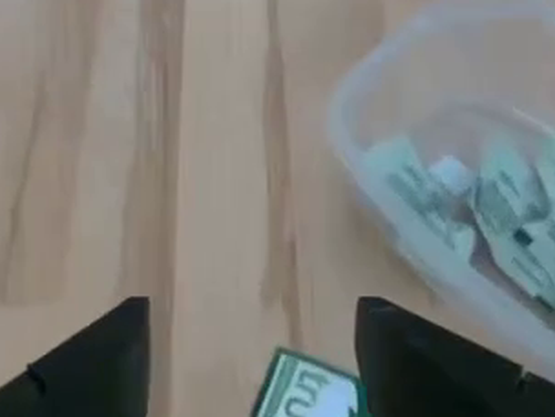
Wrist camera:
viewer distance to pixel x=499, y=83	25.8cm
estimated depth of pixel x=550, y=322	20.8cm
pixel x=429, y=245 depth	22.5cm
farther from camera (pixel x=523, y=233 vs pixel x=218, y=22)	pixel x=218, y=22
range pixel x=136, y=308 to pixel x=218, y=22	22.1cm
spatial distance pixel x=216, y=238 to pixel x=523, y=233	11.1cm
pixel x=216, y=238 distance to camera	23.3cm
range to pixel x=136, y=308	9.7cm
